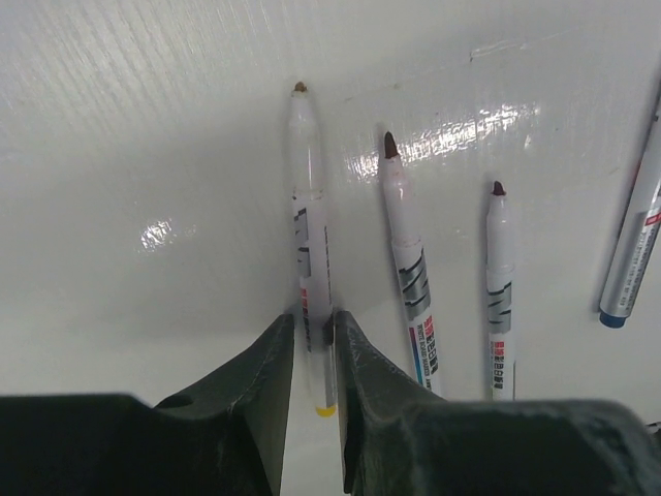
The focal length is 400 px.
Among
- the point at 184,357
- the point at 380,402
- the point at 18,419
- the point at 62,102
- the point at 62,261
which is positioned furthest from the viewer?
the point at 184,357

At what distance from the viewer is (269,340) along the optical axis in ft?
0.373

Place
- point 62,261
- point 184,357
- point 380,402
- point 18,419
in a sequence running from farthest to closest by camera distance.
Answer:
point 184,357, point 62,261, point 380,402, point 18,419

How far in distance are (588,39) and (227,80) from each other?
0.097 m

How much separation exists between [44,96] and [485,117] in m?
0.118

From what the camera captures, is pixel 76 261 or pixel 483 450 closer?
pixel 483 450

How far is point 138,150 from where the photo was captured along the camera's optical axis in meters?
0.109

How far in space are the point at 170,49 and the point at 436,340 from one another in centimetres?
13.4

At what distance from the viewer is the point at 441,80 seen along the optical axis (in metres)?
0.108

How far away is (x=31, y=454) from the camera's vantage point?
3.4 cm

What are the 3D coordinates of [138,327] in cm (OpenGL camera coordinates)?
(-7.0, -2.7, -14.2)

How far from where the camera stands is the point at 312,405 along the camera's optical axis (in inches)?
6.90

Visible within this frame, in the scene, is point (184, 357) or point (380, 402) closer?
point (380, 402)

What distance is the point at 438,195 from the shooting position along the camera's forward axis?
5.01 inches

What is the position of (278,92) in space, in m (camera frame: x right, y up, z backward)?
(-0.015, 0.042, -0.106)

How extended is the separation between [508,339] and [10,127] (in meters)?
0.174

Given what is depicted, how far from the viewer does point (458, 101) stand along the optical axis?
112 mm

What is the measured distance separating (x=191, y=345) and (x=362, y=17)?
4.80 inches

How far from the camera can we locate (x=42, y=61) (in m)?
0.096

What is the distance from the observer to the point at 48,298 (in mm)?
131

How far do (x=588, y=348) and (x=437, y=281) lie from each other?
0.287 ft

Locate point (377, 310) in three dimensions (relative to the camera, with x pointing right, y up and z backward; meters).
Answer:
(0.016, -0.022, -0.150)

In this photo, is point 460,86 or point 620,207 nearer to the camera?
point 460,86
